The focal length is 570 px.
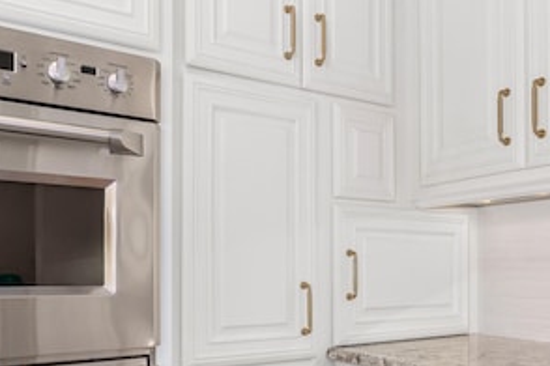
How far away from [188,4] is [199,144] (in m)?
0.34

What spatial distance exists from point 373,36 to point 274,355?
3.27 feet

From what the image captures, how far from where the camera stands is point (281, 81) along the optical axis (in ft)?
5.19

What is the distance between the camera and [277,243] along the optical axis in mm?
1503

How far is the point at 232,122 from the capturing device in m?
1.48

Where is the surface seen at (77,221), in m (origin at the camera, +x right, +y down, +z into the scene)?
(-0.43, 0.09, 1.26)

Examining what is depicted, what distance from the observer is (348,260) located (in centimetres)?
161

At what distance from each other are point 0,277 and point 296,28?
0.99 m

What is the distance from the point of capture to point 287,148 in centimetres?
156

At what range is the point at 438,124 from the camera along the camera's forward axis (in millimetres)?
1716

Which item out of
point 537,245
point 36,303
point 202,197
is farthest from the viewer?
point 537,245

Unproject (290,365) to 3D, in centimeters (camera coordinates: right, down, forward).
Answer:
(4, 50, 148)

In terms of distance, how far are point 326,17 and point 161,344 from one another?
1.01 m

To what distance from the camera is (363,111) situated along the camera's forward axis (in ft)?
5.69

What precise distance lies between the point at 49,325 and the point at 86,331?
0.25 feet

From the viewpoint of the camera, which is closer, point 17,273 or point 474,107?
point 17,273

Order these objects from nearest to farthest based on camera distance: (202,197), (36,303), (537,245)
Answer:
(36,303), (202,197), (537,245)

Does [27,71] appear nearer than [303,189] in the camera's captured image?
Yes

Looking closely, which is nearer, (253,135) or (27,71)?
(27,71)

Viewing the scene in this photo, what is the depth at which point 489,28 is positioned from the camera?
1.59m

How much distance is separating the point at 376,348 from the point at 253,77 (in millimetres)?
811

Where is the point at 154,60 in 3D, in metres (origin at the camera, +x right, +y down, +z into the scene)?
(-0.28, -0.28, 1.40)

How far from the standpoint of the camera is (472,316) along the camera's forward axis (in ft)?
6.07
